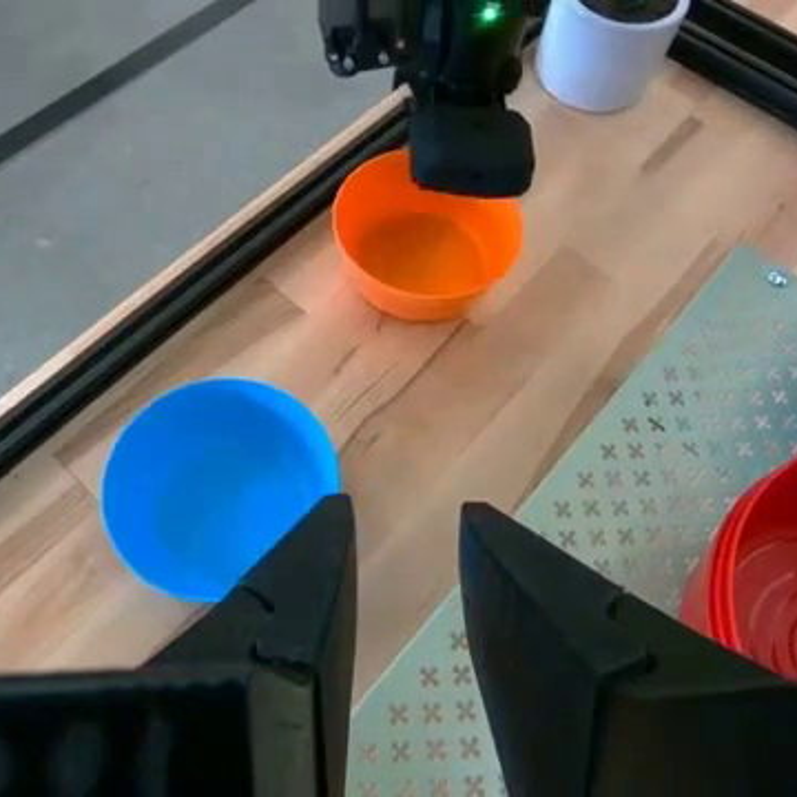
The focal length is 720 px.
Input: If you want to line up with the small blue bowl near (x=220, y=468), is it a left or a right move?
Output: I'd say left.
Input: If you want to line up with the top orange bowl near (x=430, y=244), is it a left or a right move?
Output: I'd say right.
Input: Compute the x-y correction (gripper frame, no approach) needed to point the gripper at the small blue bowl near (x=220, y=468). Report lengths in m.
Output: You'd move 0.086 m to the left and 0.119 m down.
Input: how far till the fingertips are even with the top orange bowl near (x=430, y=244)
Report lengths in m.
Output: About 0.404 m, forward only.
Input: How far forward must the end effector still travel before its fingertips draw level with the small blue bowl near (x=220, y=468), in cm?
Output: I'd say 27.8 cm.
